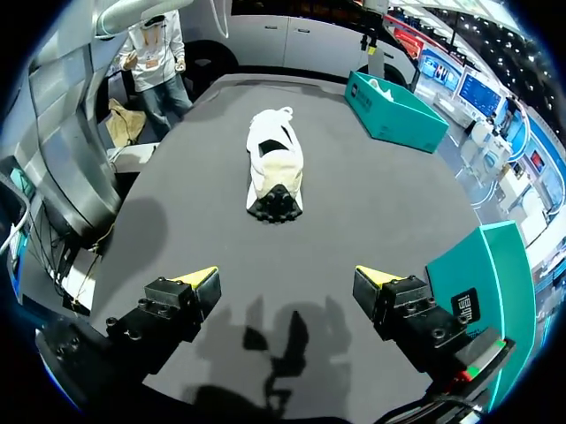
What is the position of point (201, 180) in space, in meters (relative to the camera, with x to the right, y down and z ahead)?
(-0.171, -0.046, 0.345)

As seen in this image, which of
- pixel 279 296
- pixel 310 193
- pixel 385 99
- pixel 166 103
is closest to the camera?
pixel 279 296

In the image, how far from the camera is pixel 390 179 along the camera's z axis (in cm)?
40.7

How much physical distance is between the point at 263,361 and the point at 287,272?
135mm

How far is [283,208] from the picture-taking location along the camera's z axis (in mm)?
279

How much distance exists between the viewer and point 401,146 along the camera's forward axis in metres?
0.525

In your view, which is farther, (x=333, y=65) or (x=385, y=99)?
(x=333, y=65)

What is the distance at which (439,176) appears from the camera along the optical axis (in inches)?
18.05

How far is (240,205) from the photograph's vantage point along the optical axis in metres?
0.319

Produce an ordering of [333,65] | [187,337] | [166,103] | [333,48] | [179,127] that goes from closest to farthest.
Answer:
[187,337], [179,127], [166,103], [333,48], [333,65]

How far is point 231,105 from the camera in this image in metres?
0.563

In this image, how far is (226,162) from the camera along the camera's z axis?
1.252 feet

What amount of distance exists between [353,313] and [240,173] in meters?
0.320

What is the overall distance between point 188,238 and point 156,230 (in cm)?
7.1

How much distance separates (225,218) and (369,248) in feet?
0.811

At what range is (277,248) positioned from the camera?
0.910ft

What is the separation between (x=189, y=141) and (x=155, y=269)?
1.088ft

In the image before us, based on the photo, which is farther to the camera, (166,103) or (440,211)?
(166,103)

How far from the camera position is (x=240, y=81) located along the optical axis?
0.754 meters

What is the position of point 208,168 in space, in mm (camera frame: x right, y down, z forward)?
(-166, -75, 367)

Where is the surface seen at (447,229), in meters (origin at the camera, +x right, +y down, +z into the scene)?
(0.388, 0.063, 0.329)

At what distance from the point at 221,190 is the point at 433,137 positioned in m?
0.690
